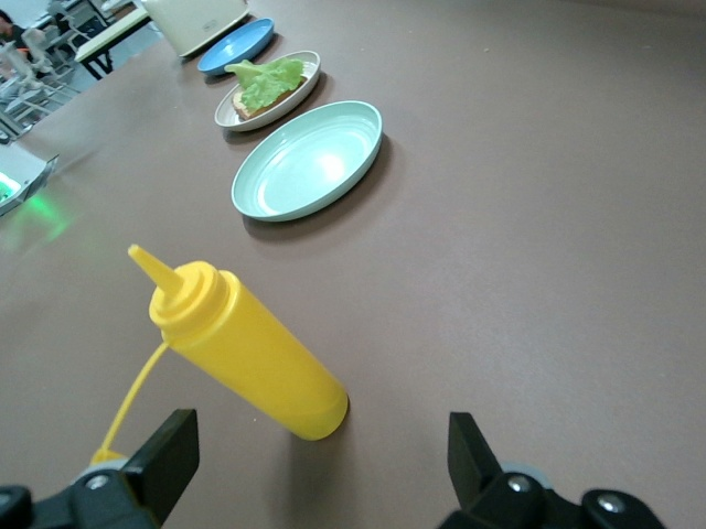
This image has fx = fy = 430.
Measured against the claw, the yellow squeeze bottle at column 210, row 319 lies left.
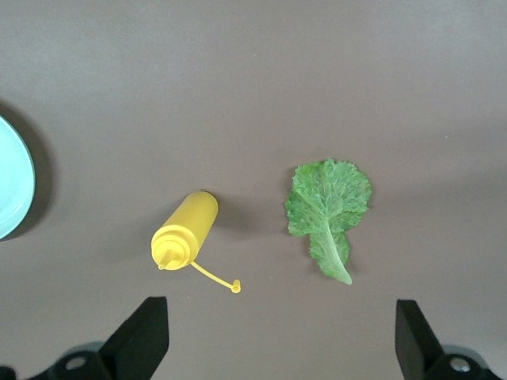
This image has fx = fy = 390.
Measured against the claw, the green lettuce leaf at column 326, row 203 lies right.
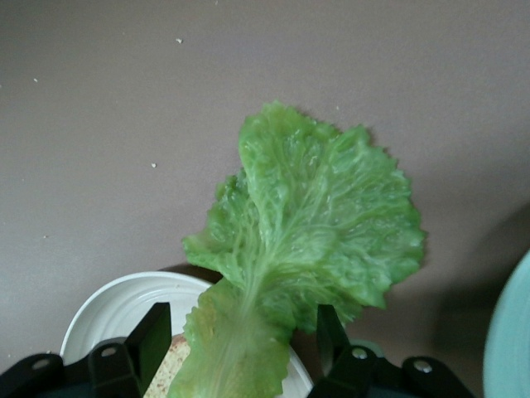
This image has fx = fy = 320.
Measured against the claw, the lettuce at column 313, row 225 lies right.
